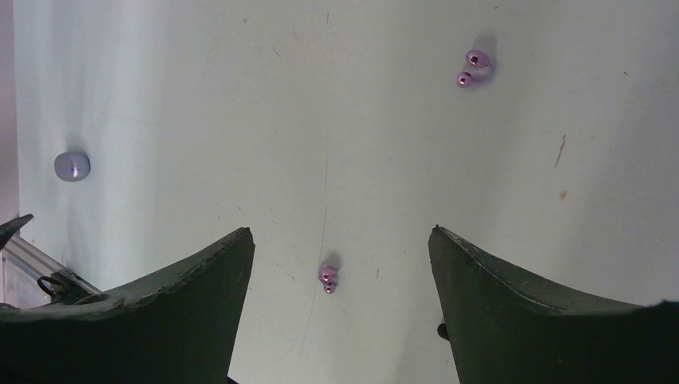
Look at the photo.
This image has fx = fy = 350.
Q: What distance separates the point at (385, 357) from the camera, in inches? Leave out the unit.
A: 14.1
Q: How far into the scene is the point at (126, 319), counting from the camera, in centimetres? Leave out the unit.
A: 6.1
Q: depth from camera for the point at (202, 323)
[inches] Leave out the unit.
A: 3.7
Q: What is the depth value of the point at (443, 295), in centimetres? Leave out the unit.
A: 12.9
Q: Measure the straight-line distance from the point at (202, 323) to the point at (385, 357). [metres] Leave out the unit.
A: 0.308
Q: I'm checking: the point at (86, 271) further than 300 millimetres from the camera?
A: Yes
